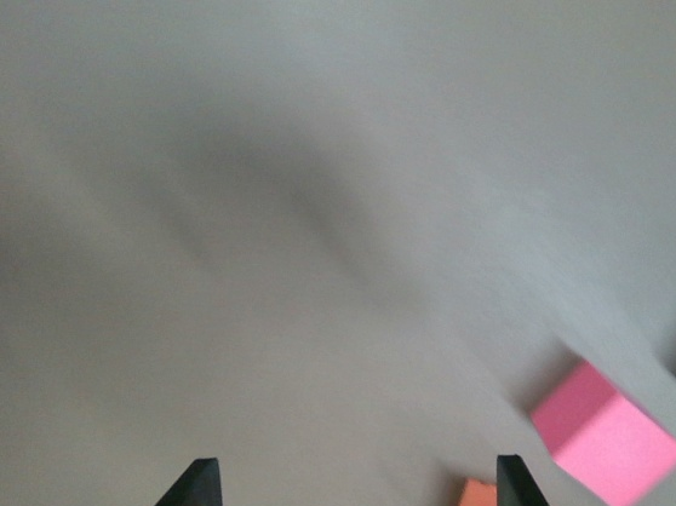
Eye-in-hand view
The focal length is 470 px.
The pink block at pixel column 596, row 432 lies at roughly 11.5 inches from the camera.
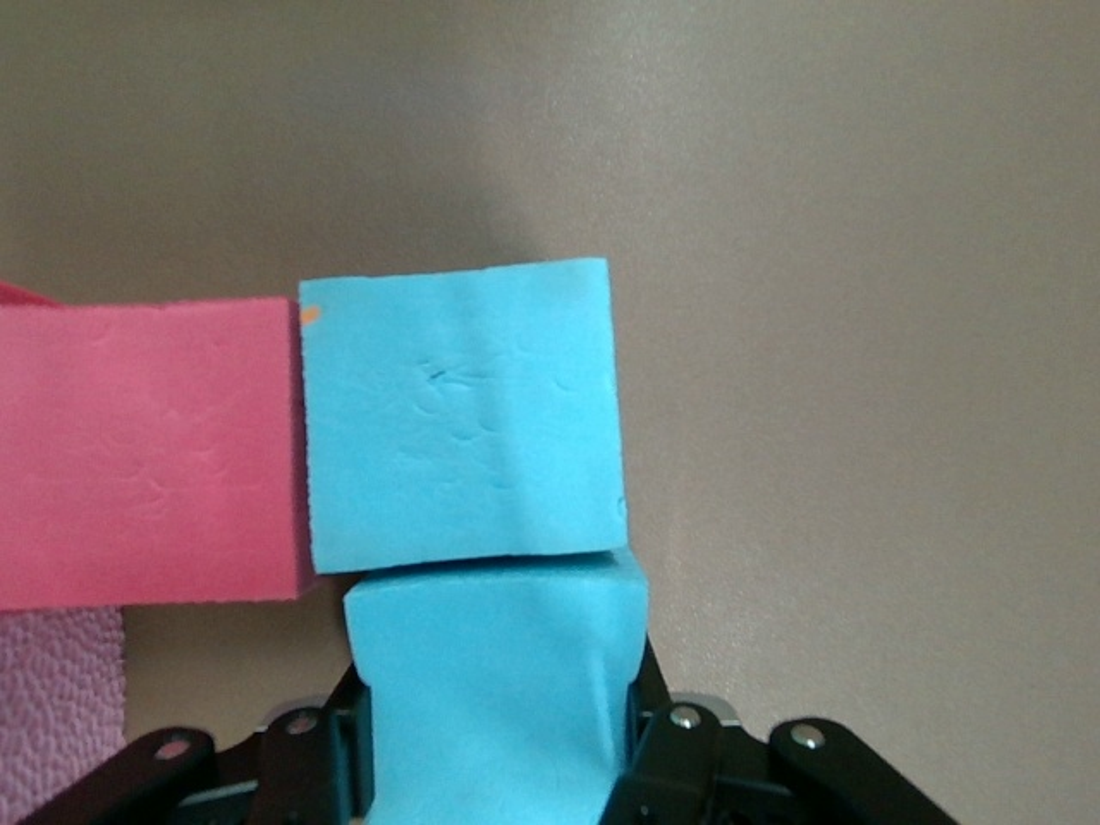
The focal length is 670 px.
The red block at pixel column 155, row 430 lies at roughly 4.9 inches from the camera.
